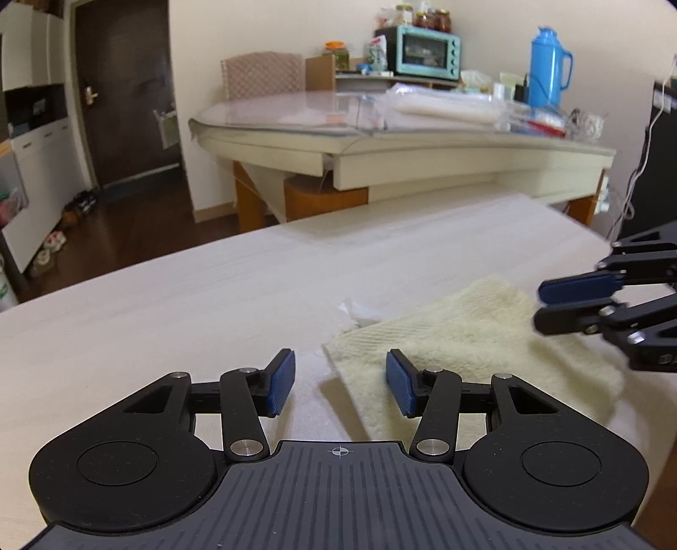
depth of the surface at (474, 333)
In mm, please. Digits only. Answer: 180
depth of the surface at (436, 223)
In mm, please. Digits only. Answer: 335
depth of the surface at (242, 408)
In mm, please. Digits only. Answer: 78
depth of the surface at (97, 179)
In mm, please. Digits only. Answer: 2391
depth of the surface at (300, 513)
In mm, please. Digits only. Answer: 40
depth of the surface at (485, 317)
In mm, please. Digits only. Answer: 192
